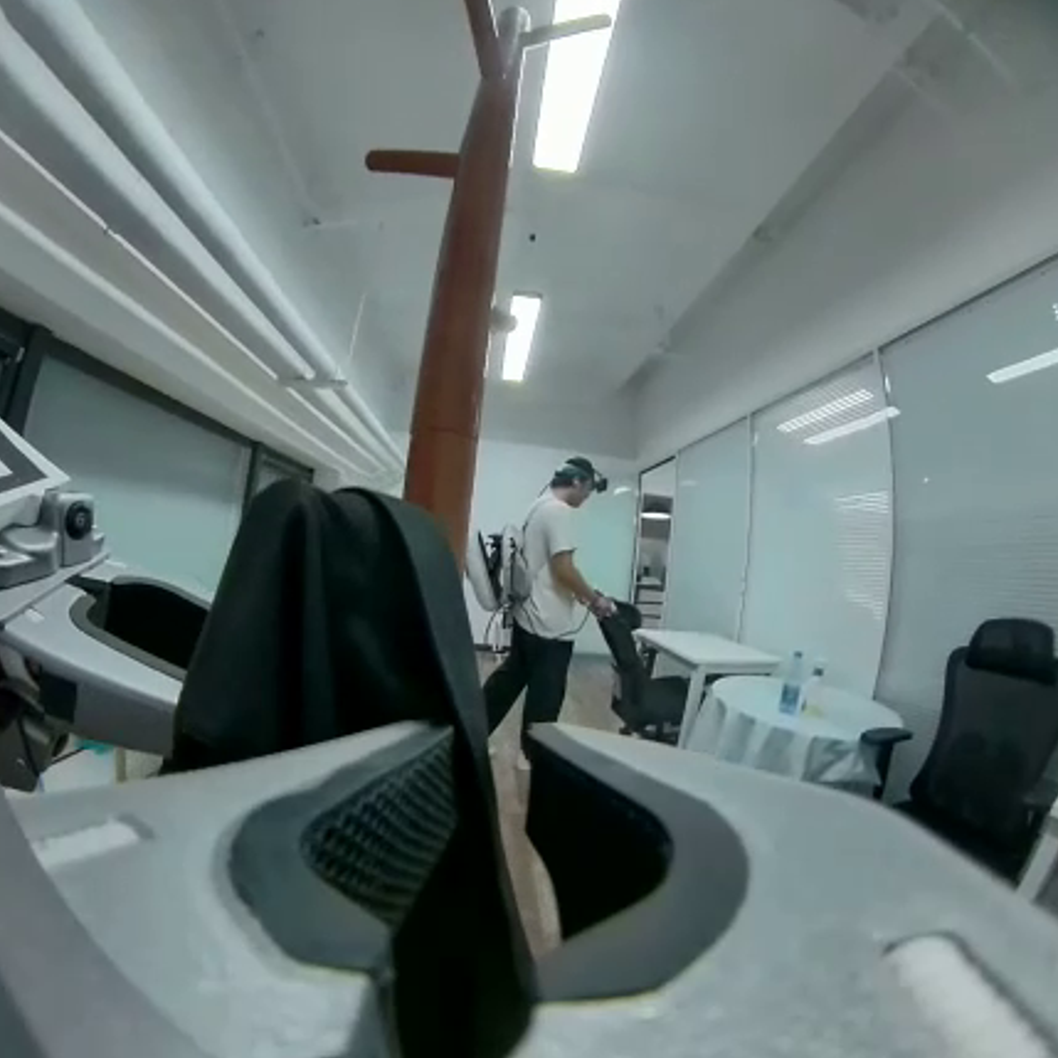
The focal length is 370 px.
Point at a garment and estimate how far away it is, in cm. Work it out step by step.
Pixel: (536, 664)
Edges: (495, 669), (560, 704)
Size in the image = sqrt((560 - 495)^2 + (704 - 669)^2) = 74 px
Physical size: about 40.5 cm
Distance = focal length * physical size / size in the image = 370 * 40.5 / 74 = 202.5 cm
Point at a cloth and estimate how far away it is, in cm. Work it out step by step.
Pixel: (553, 615)
Edges: (549, 494), (549, 637)
Size in the image = 637 - 494 = 143 px
Physical size: about 74.1 cm
Distance = focal length * physical size / size in the image = 370 * 74.1 / 143 = 191.7 cm
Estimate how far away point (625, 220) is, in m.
1.95
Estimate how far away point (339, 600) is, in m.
0.11
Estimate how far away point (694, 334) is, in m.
3.05
